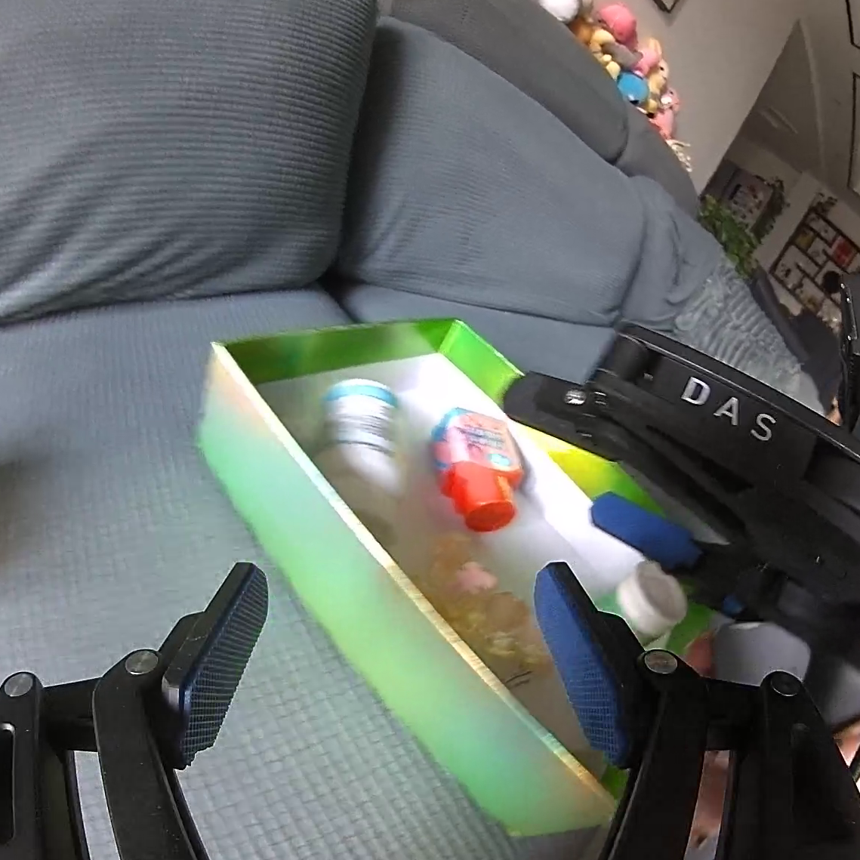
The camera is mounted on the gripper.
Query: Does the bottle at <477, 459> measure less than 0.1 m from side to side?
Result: Yes.
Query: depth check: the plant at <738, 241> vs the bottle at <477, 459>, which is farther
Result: The plant.
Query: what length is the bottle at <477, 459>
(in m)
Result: 0.083 m.
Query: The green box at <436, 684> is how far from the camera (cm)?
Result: 15.7 cm.
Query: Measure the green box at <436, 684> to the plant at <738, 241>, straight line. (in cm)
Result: 209.3 cm.
